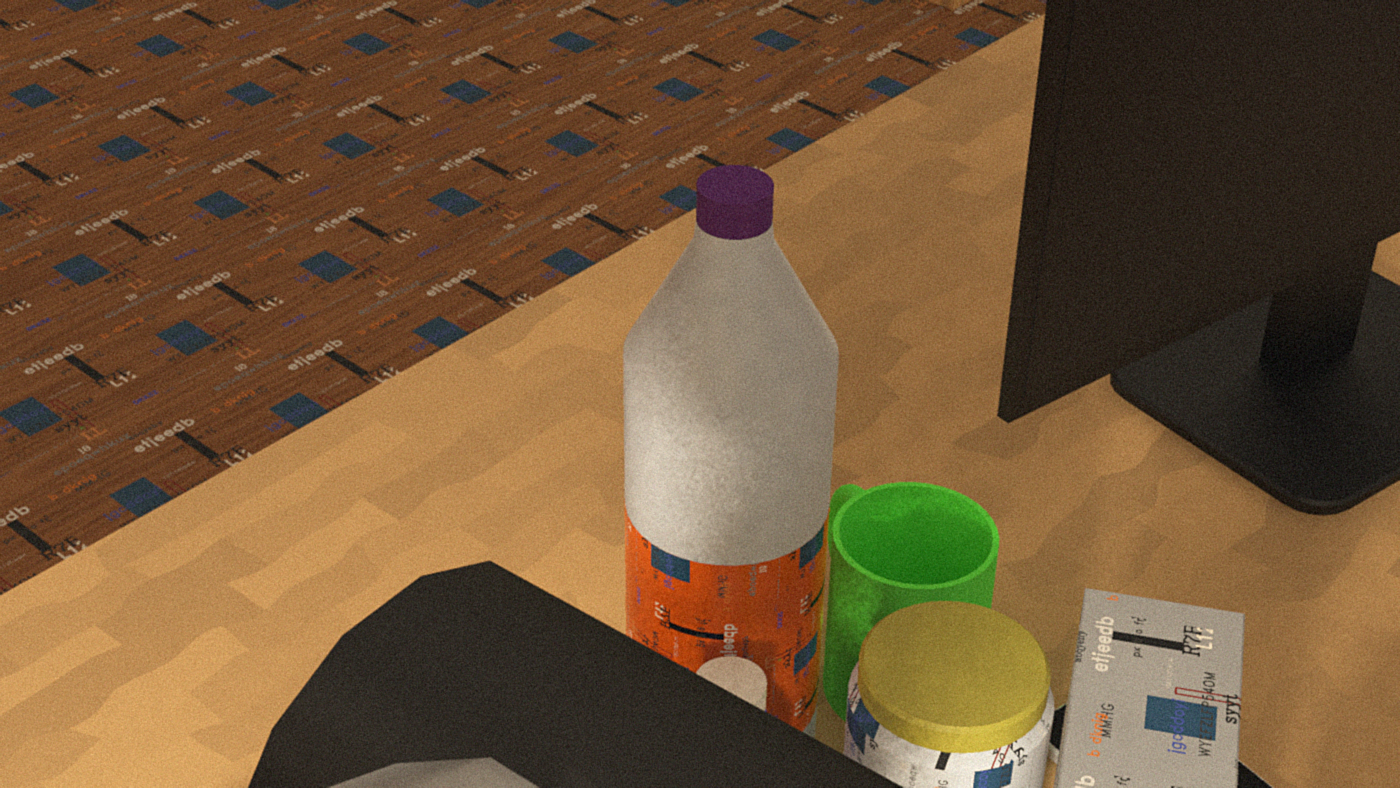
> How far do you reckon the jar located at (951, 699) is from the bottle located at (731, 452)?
Roughly 13.8 cm
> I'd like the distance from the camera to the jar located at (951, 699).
Roughly 86.7 cm
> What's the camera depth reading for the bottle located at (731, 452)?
Roughly 84.2 cm
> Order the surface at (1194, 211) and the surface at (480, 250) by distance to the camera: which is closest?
The surface at (1194, 211)
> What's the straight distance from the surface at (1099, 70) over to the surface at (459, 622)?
Roughly 59.7 cm
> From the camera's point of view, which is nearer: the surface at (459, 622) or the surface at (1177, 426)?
The surface at (459, 622)
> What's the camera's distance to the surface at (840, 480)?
Roughly 117.2 cm
